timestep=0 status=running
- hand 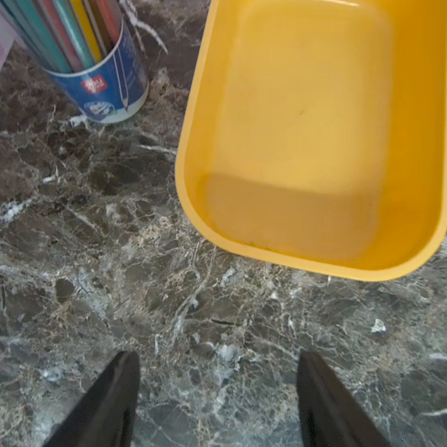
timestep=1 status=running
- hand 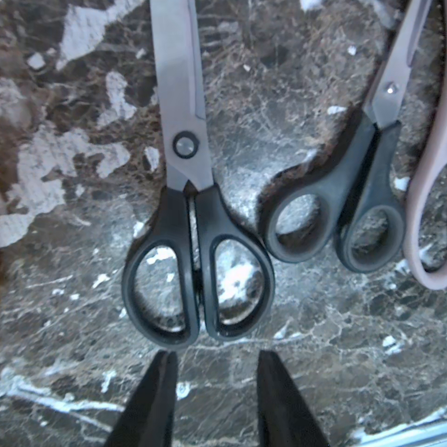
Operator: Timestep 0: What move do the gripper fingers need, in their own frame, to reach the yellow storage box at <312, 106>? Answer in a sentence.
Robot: Seen from the gripper's frame, the fingertips reach the yellow storage box at <312, 106> by moving 0.082 metres to the right, 0.027 metres up and 0.209 metres forward.
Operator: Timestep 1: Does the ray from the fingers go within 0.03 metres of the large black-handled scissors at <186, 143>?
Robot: No.
